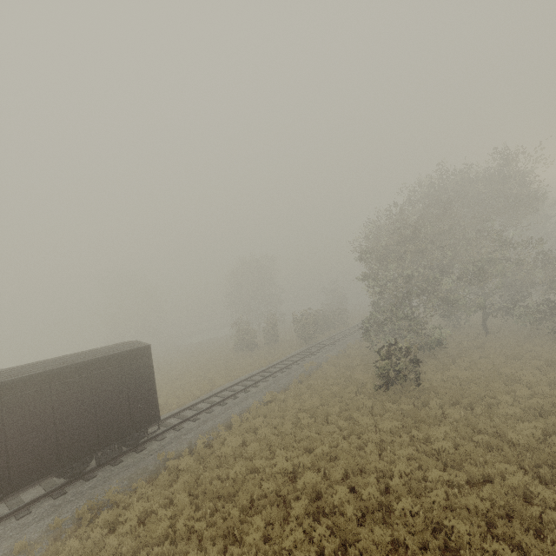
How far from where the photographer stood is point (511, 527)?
6902 mm

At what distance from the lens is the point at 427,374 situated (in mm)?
17203

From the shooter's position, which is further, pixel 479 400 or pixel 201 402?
pixel 201 402

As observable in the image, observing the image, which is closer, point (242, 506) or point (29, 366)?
point (242, 506)

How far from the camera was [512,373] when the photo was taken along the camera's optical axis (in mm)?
15398

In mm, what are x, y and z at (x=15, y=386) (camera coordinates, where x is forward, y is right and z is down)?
(9688, -9158, 3769)

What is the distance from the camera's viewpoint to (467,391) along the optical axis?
14359mm

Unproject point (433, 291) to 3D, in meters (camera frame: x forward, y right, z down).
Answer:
(19.81, 11.11, 0.96)

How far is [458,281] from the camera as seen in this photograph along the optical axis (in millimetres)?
19547

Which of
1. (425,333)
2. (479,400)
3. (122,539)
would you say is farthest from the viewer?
(425,333)

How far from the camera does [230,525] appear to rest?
316 inches

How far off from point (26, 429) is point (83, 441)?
2.03 meters

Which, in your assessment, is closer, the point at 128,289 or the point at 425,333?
the point at 425,333

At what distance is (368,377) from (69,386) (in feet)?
53.3

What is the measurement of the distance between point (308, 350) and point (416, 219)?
623 inches

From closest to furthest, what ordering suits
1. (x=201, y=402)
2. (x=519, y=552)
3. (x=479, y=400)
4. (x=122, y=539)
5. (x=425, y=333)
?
1. (x=519, y=552)
2. (x=122, y=539)
3. (x=479, y=400)
4. (x=201, y=402)
5. (x=425, y=333)

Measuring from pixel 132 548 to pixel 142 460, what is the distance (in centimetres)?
465

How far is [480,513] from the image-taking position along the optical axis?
7.24m

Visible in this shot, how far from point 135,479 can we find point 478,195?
93.4ft

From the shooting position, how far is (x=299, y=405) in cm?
1603

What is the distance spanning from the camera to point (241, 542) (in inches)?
314

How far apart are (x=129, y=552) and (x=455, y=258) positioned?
24.4 metres
